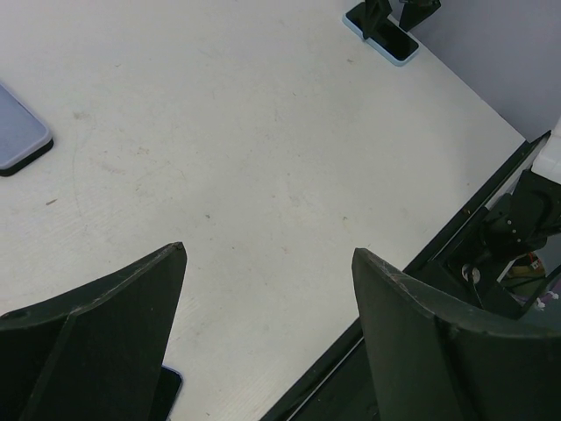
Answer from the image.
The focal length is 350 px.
Along the tool axis, the phone at pixel (x=26, y=138) sits beyond the tool tip by 0.246 metres.
For the fingers to line up with the phone at pixel (x=26, y=138), the hand should shift 0.304 metres left.
